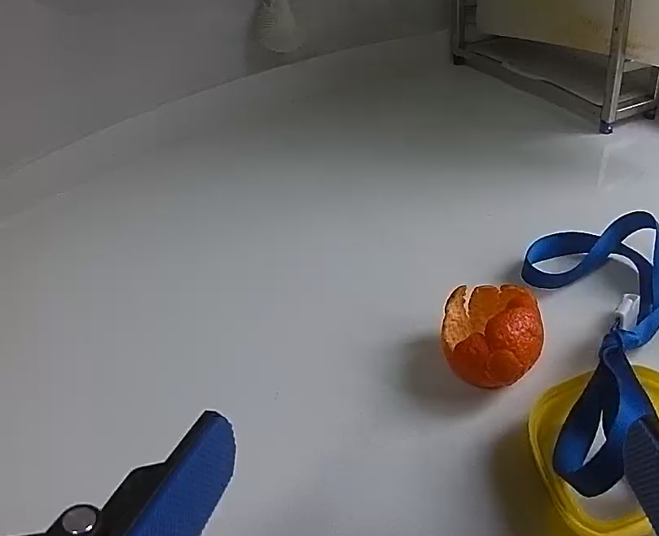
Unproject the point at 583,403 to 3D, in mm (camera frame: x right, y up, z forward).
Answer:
(91, -50, 160)

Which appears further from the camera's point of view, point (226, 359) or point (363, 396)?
point (226, 359)

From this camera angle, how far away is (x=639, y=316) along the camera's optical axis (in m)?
0.207

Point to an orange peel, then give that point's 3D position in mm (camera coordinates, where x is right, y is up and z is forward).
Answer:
[493, 337], at (63, -27, 185)

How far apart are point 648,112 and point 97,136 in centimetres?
50.3

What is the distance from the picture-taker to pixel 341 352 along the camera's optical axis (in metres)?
0.232

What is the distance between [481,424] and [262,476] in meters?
0.092

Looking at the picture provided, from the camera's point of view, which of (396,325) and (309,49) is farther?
(309,49)

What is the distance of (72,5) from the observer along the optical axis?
1.116ft

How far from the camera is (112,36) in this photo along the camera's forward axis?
0.372m

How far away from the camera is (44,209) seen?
40.0 cm

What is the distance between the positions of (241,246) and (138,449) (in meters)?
0.141

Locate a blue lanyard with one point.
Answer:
(617, 318)

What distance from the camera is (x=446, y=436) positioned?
189 millimetres

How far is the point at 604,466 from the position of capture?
0.431 ft

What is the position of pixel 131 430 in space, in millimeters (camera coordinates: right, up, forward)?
(-96, -74, 215)

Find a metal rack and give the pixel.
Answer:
[553, 33]

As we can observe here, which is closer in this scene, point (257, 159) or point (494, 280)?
point (494, 280)

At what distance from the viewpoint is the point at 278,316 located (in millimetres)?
256

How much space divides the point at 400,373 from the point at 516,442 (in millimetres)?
61
